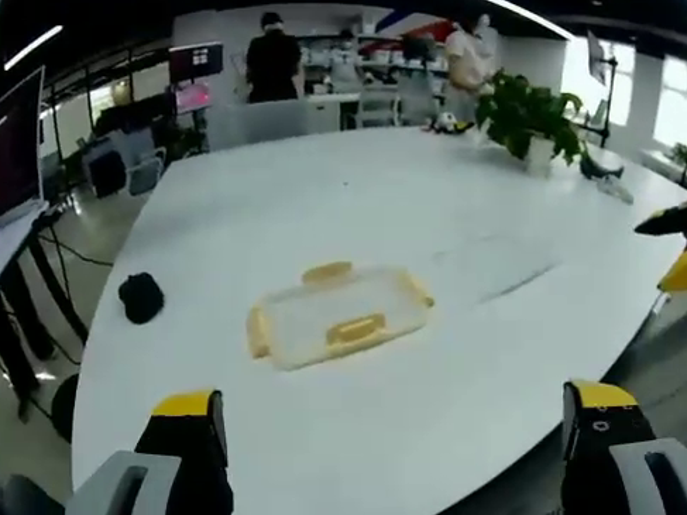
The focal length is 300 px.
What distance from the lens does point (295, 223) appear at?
52.3 centimetres

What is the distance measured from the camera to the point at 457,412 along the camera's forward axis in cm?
22.2

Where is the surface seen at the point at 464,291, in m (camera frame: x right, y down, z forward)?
(0.150, 0.043, 0.351)

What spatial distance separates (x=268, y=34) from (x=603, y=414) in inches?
109.63

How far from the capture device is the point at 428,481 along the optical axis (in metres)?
0.175

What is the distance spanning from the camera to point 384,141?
3.335 ft

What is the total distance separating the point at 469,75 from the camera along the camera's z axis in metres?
1.393

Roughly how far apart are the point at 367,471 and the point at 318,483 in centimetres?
4.0

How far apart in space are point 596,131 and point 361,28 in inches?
150.45

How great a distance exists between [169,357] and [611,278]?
2.065 ft

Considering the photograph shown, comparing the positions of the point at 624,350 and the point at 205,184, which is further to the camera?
the point at 205,184

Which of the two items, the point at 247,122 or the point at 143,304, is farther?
the point at 247,122

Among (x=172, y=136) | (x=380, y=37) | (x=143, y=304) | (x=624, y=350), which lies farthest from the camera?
(x=380, y=37)

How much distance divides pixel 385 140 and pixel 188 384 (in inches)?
39.39

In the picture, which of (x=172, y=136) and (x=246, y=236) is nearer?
(x=246, y=236)

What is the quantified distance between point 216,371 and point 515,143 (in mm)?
896

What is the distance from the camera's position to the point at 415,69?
379.3 cm

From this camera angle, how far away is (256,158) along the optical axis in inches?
35.87

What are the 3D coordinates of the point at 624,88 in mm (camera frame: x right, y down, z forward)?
(4169, -2676, 2470)

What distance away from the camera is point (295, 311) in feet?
1.130

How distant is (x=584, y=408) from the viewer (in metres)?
0.063

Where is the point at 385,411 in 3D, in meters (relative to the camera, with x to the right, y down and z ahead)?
(0.032, 0.133, 0.234)

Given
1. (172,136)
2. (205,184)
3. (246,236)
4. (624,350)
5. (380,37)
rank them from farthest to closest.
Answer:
(380,37) > (172,136) > (205,184) > (246,236) > (624,350)
